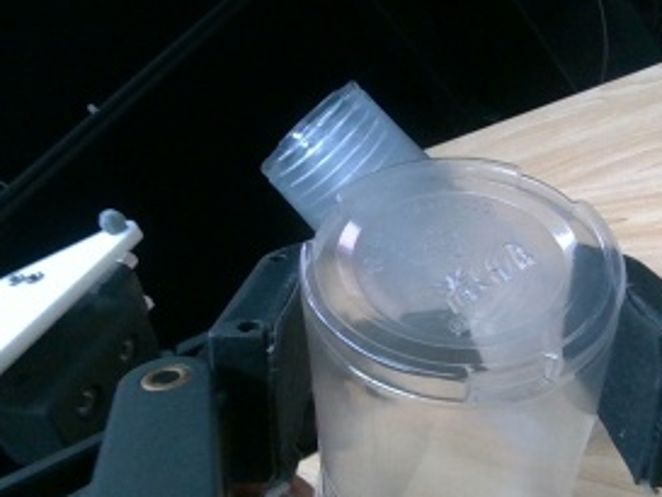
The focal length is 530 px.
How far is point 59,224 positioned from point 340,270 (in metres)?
1.086

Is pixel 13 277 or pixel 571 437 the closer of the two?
pixel 571 437

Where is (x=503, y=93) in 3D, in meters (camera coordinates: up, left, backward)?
(0.492, -0.547, -1.630)

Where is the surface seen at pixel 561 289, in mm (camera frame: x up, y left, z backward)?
(-6, -36, -78)

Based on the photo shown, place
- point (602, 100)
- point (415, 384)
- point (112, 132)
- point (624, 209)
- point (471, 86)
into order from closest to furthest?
point (415, 384)
point (624, 209)
point (602, 100)
point (112, 132)
point (471, 86)

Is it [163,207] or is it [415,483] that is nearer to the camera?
[415,483]

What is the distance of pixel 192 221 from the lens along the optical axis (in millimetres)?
1162

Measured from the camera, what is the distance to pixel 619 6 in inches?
52.52

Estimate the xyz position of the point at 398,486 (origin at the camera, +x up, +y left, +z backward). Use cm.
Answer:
(-4.0, -1.1, -8.6)

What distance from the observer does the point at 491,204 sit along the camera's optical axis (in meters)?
0.091

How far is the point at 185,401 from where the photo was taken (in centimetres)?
6.7

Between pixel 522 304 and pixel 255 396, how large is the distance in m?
0.042

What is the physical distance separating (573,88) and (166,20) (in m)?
1.099

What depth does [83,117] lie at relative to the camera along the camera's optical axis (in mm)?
1087

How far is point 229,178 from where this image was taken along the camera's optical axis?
120.3 cm

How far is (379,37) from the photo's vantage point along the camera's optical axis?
1.488 m

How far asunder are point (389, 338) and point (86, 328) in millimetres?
111

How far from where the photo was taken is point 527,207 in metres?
0.089

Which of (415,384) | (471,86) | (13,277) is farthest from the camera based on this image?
(471,86)

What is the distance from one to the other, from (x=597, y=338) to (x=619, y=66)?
1.615 meters

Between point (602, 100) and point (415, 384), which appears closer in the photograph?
point (415, 384)

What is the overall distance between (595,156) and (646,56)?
4.246ft

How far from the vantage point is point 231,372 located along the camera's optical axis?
0.245ft
